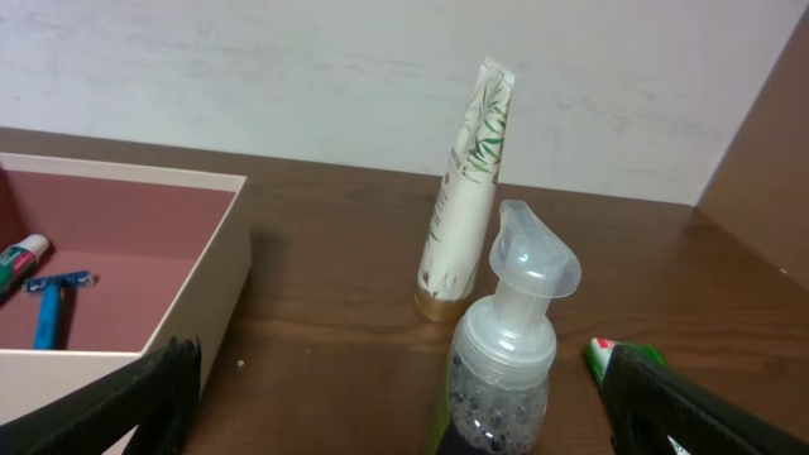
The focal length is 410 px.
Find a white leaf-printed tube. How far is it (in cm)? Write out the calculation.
Pixel: (448, 269)
Endpoints: (435, 321), (497, 65)
Apparent size = sqrt((497 - 435)**2 + (321 - 65)**2) = 263 px
True size ~ 20.6 cm
Depth = focal length * true size / apparent size = 410 * 20.6 / 263 = 32.1 cm
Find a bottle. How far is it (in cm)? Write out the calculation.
Pixel: (503, 340)
Endpoints: (460, 324), (555, 348)
Apparent size = sqrt((555 - 460)**2 + (348 - 324)**2) = 98 px
True size ~ 4.1 cm
Depth = focal length * true size / apparent size = 410 * 4.1 / 98 = 17.2 cm
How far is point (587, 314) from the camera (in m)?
0.39
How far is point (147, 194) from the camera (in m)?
0.34
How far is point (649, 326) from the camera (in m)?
0.39
